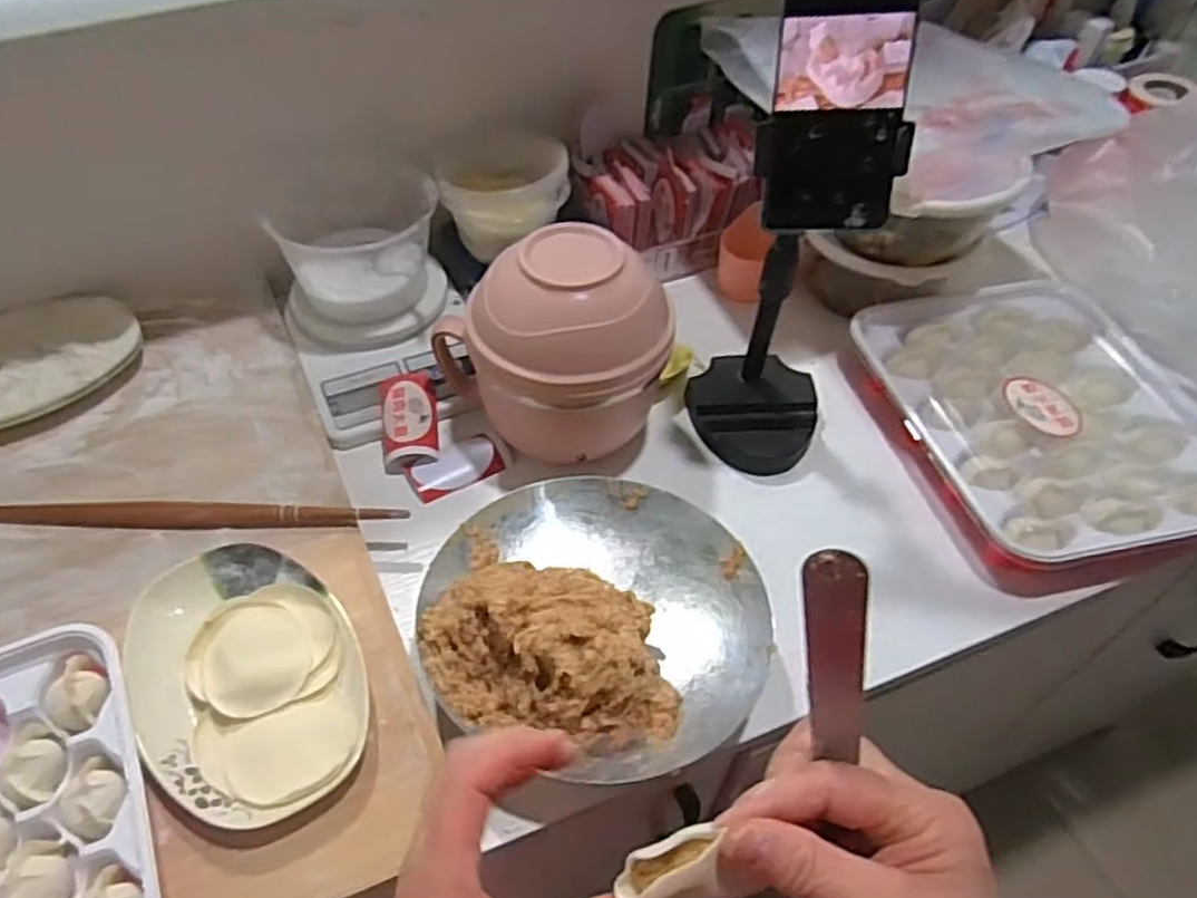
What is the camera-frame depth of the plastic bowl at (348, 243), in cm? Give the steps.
Opposite edges: (261, 223), (430, 223)
Actual span across the line of sight ≈ 14.9 cm
Span in pixels = 430 − 261 = 169 px
Focal length ≈ 800 px
Distance from the camera = focal length × actual span / span in pixels = 800 × 14.9 / 169 = 70.5 cm
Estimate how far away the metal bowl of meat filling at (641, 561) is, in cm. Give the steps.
Opposite edges: (415, 631), (775, 631)
Actual span across the line of sight ≈ 23.3 cm
Span in pixels = 775 − 415 = 360 px
Distance from the camera = focal length × actual span / span in pixels = 800 × 23.3 / 360 = 51.8 cm
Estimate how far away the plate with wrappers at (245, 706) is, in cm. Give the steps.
Opposite edges: (245, 542), (245, 834)
Actual span across the line of sight ≈ 18.3 cm
Span in pixels = 834 − 542 = 292 px
Distance from the camera = focal length × actual span / span in pixels = 800 × 18.3 / 292 = 50.1 cm
